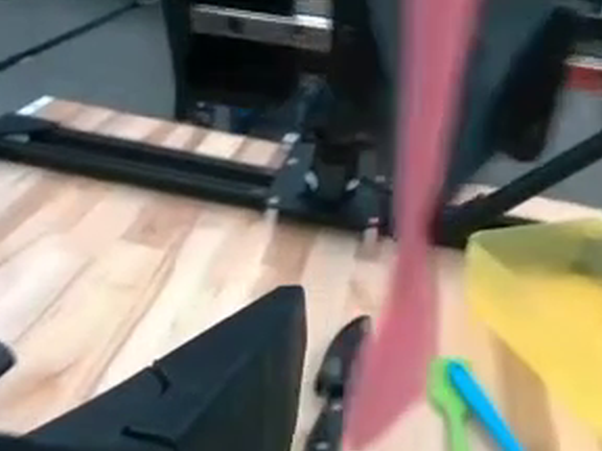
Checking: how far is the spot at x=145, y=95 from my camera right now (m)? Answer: Roughly 3.351 metres.
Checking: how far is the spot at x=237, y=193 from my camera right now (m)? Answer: Roughly 0.754 metres.
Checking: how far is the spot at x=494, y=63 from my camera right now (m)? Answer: Roughly 0.163 metres.
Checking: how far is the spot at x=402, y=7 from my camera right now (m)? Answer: Roughly 0.180 metres.
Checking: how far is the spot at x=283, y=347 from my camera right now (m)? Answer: Roughly 0.092 metres.
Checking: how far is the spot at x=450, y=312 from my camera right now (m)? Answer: Roughly 0.624 metres.
